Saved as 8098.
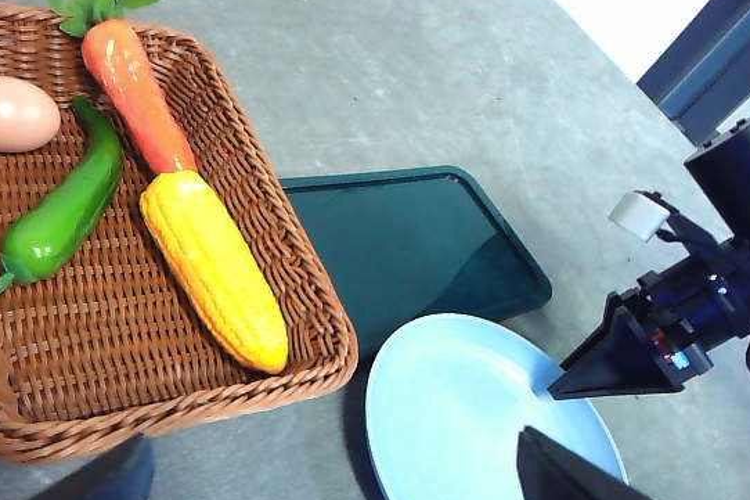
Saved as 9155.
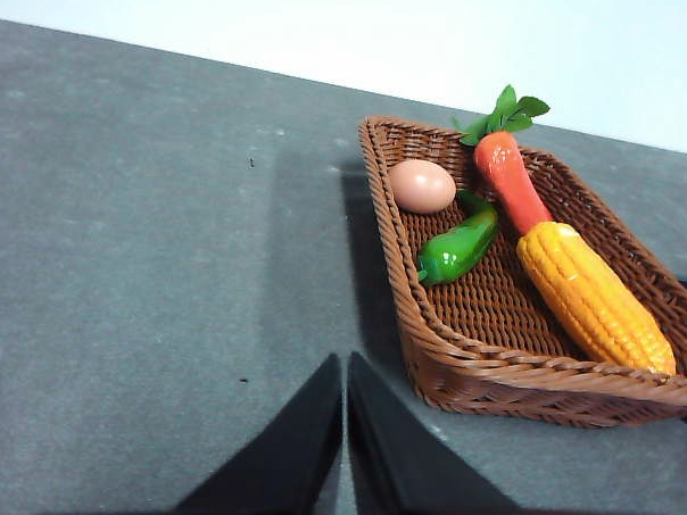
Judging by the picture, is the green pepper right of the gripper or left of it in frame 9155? right
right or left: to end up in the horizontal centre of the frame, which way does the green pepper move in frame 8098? right
